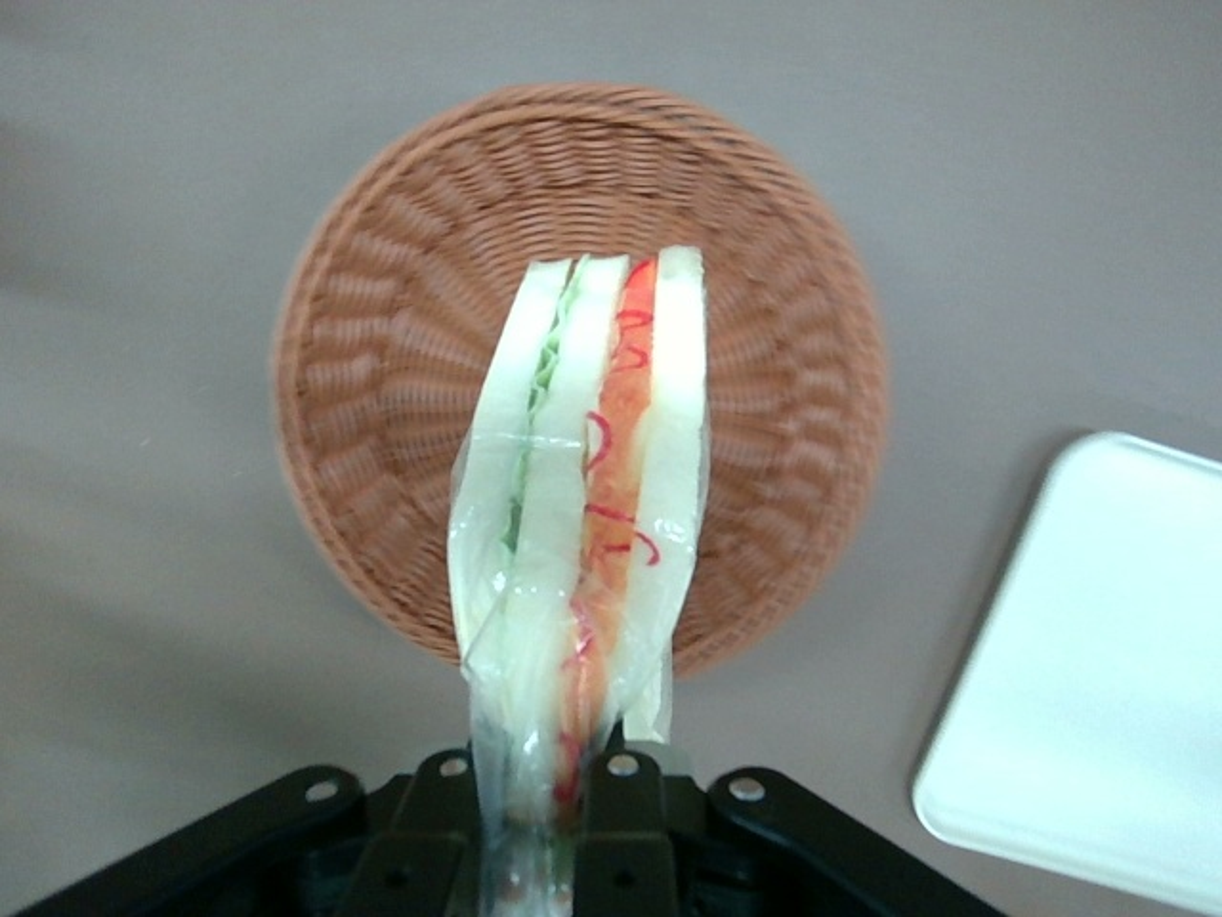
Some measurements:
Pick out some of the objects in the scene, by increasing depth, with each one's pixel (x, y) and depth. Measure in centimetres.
brown wicker basket: [396, 306], 38.3 cm
white plastic tray: [1079, 734], 44.7 cm

